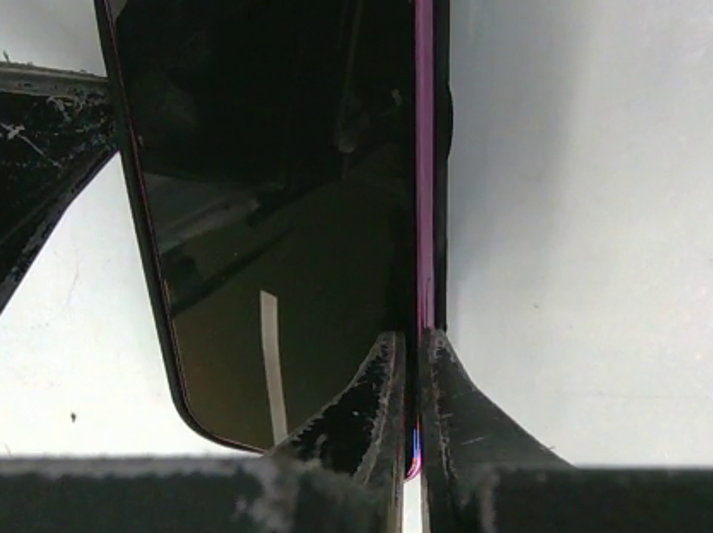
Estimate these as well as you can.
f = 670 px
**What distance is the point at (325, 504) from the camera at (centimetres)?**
Around 3.9 cm.

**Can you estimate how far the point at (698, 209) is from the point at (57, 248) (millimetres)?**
That's roughly 163 mm.

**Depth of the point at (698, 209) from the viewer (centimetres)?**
Its depth is about 12.8 cm.

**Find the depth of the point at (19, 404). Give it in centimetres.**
I'd say 22.5 cm.

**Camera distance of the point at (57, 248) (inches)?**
Its depth is about 7.5 in.

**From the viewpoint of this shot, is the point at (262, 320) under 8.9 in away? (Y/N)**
Y

